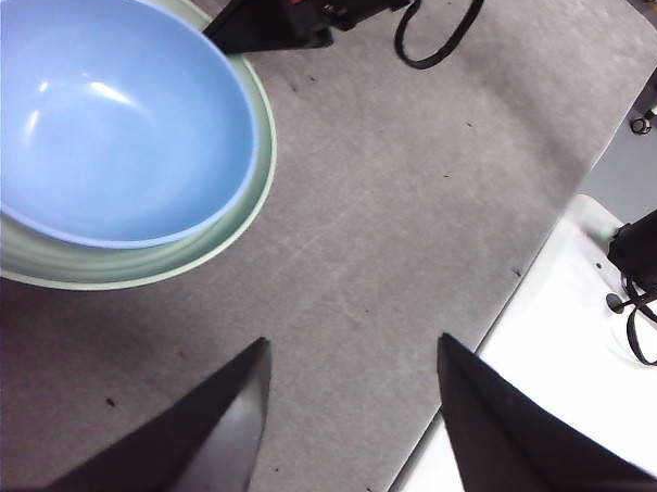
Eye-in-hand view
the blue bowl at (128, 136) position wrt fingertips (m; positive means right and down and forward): [-0.138, -0.020, 0.196]
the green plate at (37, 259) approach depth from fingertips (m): 0.114
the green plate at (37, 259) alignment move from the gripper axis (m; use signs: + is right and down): [-0.154, 0.025]
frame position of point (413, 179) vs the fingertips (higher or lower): higher
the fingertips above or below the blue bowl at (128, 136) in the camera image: below
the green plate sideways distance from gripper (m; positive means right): -0.154
